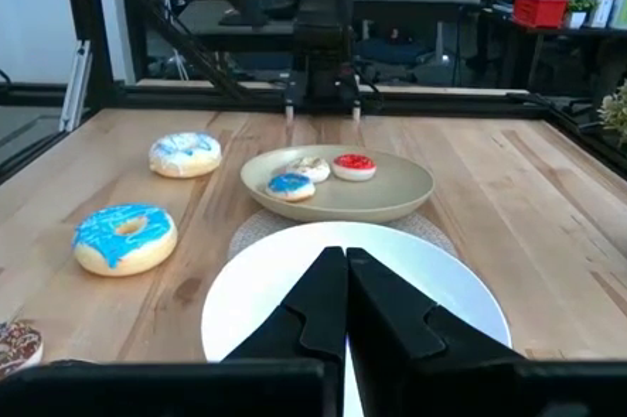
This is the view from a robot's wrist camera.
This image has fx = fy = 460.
Prompt: What planar move lines the claw up with the small brown sprinkled donut at (3, 349), no forward motion (cm)? A rough figure will do. Don't use digits.
Response: Twenty centimetres to the left; fourteen centimetres down

Prompt: In the left-right direction, how far is the beige plate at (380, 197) from the fingers (cm)? A rough figure will do. Don't use digits.
Response: Seven centimetres to the right

Prompt: How far forward of the tool tip is the beige plate, along the tool axis (cm)? A rough figure will do. Don't use digits.
Response: Thirty-five centimetres

Prompt: Looking down from my wrist, is the white donut at (186, 154) off to my left?
Response: Yep

